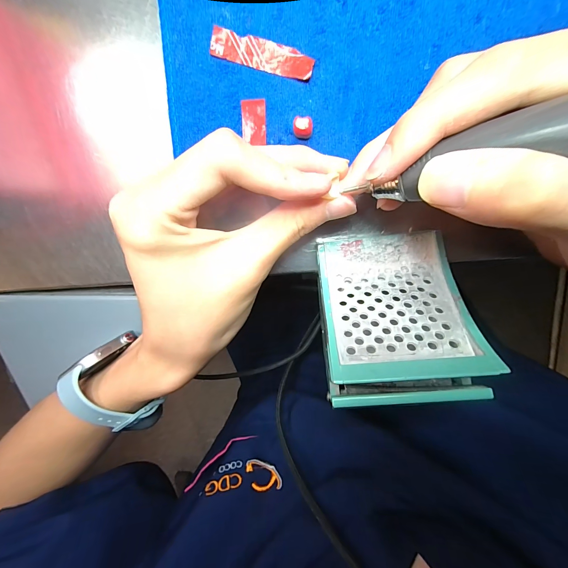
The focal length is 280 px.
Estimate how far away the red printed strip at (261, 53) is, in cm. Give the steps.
Edges: (210, 40), (313, 69)
Actual size ≈ 5.9 cm
Size in the image = √((313 - 210)² + (69 - 40)²) = 107 px
Depth = focal length · actual size / size in the image = 280 · 5.9 / 107 = 15.4 cm
